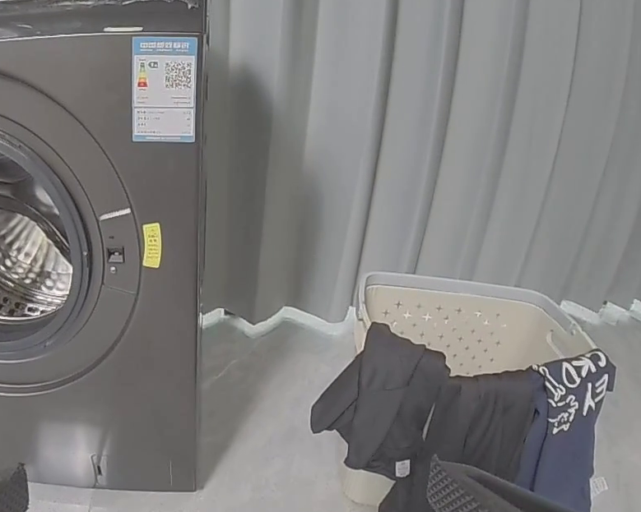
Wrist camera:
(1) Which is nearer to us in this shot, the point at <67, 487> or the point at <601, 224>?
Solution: point at <67, 487>
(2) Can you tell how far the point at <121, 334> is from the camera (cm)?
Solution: 50.5
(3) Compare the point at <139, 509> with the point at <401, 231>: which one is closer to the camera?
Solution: point at <139, 509>
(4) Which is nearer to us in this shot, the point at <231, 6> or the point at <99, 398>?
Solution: point at <99, 398>
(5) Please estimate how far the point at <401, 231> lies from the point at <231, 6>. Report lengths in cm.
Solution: 72.7
